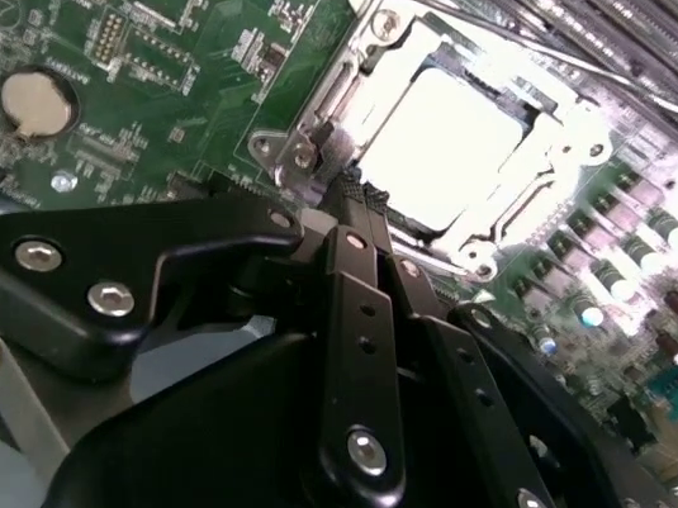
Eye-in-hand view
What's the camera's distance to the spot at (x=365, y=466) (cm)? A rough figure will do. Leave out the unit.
6

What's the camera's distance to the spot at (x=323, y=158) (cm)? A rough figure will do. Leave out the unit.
16

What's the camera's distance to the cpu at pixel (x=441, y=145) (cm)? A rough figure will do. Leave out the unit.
16

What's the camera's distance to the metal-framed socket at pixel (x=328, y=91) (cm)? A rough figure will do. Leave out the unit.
15

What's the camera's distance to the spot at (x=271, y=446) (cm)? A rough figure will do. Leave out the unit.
7

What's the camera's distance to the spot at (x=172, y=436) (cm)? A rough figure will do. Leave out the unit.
6

